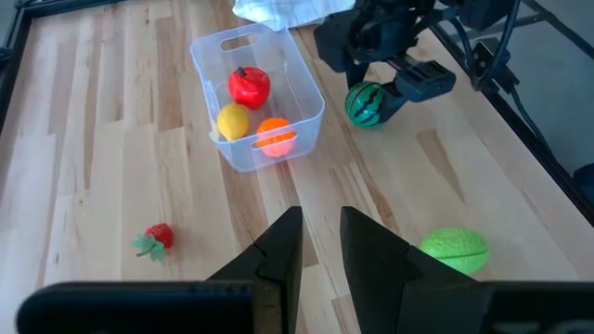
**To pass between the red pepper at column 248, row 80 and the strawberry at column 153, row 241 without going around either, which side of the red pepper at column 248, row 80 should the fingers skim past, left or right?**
Left.

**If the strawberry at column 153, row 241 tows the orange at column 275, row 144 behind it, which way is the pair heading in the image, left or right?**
Left.

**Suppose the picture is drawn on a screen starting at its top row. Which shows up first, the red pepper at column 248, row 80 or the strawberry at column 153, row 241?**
The red pepper.

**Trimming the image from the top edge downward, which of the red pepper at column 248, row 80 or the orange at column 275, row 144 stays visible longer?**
The orange.

